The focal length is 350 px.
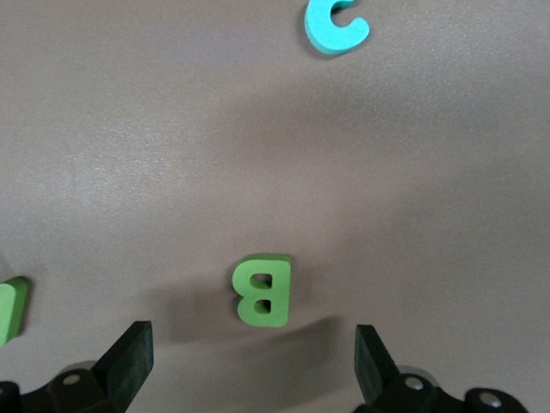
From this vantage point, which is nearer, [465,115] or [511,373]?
[465,115]

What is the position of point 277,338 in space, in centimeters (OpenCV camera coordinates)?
(0.1, 6.3, 16.2)

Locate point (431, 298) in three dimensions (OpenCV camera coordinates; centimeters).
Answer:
(7.3, 4.3, 15.9)

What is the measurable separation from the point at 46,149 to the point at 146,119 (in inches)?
1.77

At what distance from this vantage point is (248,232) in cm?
15.3

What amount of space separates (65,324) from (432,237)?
0.571 feet

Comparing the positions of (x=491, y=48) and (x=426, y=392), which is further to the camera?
(x=491, y=48)

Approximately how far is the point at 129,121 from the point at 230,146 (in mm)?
43

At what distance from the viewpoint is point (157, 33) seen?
138 mm

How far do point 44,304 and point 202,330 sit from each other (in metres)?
0.074

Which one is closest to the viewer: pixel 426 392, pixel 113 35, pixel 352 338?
pixel 426 392

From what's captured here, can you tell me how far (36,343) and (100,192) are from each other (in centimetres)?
8.1

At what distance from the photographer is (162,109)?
143 mm

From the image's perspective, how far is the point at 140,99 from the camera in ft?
0.467

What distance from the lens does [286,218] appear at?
0.498 ft

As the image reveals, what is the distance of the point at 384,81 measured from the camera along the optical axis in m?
0.142

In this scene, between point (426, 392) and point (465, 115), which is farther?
point (465, 115)

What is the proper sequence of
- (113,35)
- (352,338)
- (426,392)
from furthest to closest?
1. (352,338)
2. (113,35)
3. (426,392)

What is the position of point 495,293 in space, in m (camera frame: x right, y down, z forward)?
(0.103, 0.041, 0.159)

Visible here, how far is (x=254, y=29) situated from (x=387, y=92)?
6.0cm

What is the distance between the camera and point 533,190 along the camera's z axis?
151mm

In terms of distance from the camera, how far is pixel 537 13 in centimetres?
13.8

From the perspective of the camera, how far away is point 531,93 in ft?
0.470
